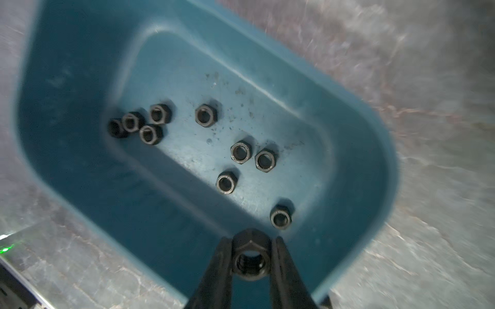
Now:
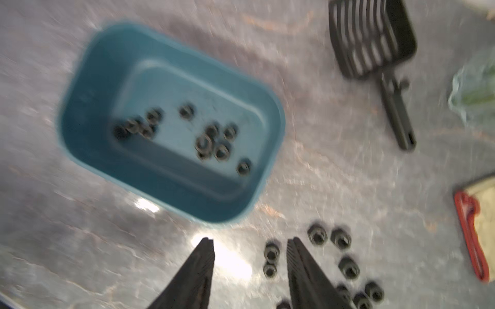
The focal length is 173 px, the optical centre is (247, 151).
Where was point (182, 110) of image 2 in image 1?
[201, 110]
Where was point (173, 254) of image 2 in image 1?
hidden
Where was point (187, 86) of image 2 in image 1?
[213, 70]
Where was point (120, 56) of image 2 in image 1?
[110, 11]
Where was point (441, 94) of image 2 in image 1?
out of view
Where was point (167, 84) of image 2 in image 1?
[182, 64]
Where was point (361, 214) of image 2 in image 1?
out of view
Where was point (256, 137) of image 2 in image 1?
[313, 171]
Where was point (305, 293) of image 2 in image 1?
on the gripper
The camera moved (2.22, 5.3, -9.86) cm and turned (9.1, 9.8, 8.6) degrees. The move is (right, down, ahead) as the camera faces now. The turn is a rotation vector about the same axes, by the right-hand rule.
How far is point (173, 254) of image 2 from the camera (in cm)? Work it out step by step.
Match in image 1: hidden, so can't triangulate
Depth ≈ 25.6 cm
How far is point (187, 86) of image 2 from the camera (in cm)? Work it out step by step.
Match in image 1: (213, 70)
Lens distortion: small, but non-square pixels can throw off triangulation
Depth ≈ 25.6 cm
